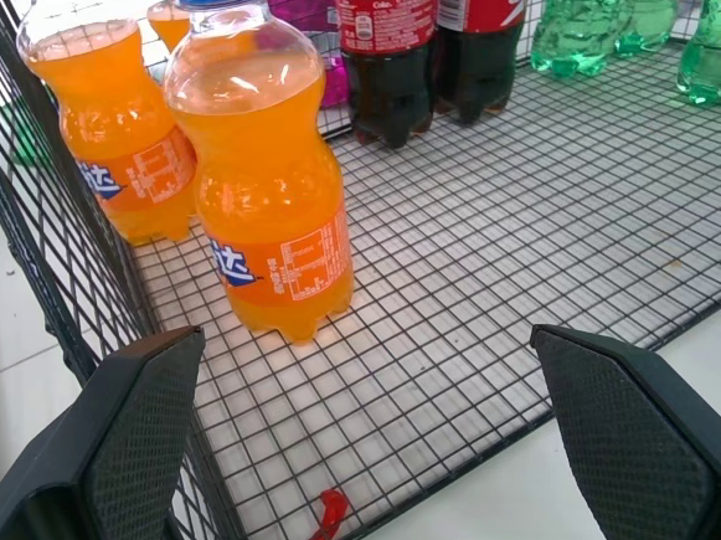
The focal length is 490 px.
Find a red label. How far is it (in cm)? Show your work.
Location: (382, 24)
Opposite edges: (339, 24), (435, 22)
Size in pixels = sqrt((435 - 339)^2 + (24 - 22)^2) = 96 px
Real size: about 5.8 cm
Distance from the camera = focal length * real size / size in pixels = 490 * 5.8 / 96 = 29.6 cm
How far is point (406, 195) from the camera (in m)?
0.316
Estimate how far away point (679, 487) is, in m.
0.062
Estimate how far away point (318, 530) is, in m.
0.179
